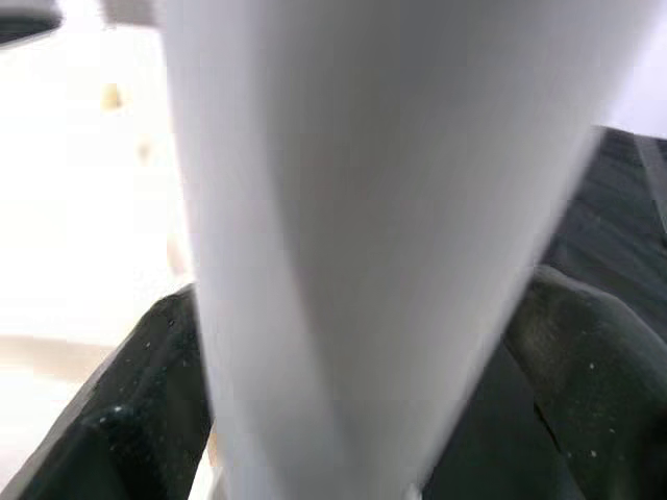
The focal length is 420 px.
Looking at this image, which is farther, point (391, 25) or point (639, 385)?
point (391, 25)

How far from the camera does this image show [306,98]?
7.8cm

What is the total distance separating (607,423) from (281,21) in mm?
90

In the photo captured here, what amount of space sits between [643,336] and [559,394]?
17 millimetres

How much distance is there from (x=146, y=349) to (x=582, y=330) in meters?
0.070

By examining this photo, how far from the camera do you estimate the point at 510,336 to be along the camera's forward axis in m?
0.086

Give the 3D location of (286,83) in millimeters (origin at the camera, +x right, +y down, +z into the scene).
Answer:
(-9, -31, 82)

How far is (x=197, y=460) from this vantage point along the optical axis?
2.84 inches

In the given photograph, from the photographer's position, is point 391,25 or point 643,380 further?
point 391,25

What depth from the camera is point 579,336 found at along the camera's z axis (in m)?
0.069

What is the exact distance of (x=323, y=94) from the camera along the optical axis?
2.97 inches

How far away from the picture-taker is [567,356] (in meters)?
0.070

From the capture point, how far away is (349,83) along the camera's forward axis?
2.87 inches

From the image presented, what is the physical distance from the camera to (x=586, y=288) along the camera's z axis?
0.310ft

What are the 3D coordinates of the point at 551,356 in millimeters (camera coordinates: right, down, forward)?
(38, 19, 73)

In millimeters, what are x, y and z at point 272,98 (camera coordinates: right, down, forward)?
(-12, -30, 87)

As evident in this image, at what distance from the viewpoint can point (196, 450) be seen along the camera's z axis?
0.239 feet

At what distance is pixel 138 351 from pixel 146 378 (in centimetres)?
1.5

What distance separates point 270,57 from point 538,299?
0.072 metres
